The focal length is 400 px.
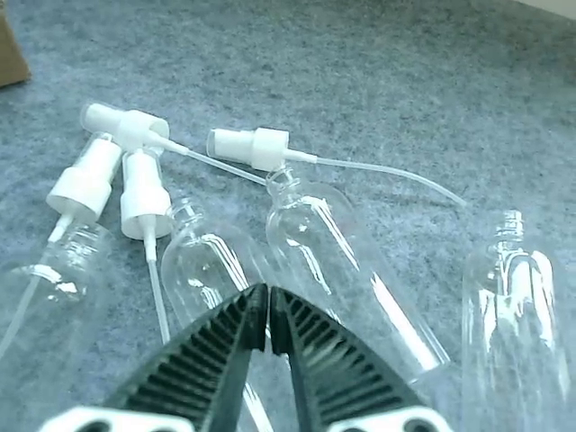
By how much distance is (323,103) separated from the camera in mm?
259

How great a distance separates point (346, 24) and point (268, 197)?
0.566ft

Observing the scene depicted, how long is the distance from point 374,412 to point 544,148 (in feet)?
0.840

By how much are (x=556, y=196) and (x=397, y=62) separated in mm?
138

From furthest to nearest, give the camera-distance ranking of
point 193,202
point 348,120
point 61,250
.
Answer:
point 348,120, point 193,202, point 61,250

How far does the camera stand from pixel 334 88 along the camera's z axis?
268 millimetres

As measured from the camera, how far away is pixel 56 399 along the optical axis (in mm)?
152

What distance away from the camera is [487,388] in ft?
0.584

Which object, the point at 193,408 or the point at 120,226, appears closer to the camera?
the point at 193,408

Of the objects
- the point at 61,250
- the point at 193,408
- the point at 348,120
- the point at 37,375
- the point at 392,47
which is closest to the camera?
the point at 193,408

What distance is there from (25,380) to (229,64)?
0.674 ft

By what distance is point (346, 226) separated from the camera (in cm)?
21.2

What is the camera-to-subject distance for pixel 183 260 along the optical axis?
0.189 m

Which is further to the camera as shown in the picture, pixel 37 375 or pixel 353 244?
pixel 353 244

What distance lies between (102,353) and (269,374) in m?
0.068

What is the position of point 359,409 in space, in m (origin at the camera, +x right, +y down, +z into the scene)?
(0.011, 0.036, 0.076)

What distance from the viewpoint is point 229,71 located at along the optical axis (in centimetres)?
26.2

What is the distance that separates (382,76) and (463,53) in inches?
3.08

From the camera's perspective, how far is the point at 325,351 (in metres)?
0.093

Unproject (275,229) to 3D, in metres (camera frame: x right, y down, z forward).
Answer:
(-0.011, 0.007, 0.203)

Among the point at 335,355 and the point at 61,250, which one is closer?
the point at 335,355

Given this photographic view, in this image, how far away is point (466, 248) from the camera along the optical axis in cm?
21.6

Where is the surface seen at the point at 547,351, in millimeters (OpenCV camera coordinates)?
(117, 64, 191)
